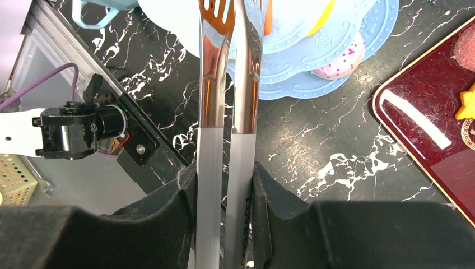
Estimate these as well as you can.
Would the centre of the photo get closer to the pink donut at (343, 65) if the pink donut at (343, 65) were nudged slightly rightward? -> No
Suppose the pink donut at (343, 65) gets nudged to the right in the picture; would it end up more centred? -> No
